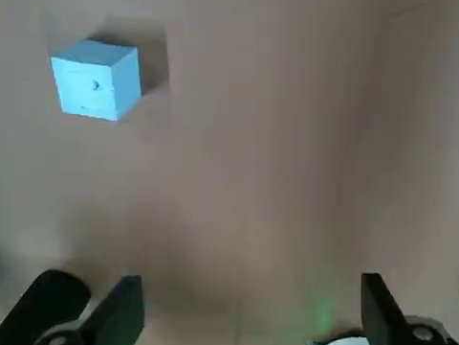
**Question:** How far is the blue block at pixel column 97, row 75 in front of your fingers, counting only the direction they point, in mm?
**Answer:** Something like 214 mm.

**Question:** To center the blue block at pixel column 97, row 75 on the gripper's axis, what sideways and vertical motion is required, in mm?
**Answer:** I'd say 165 mm left and 99 mm up.

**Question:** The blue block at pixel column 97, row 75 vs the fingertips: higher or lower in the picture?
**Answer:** The blue block at pixel column 97, row 75 is higher in the picture.

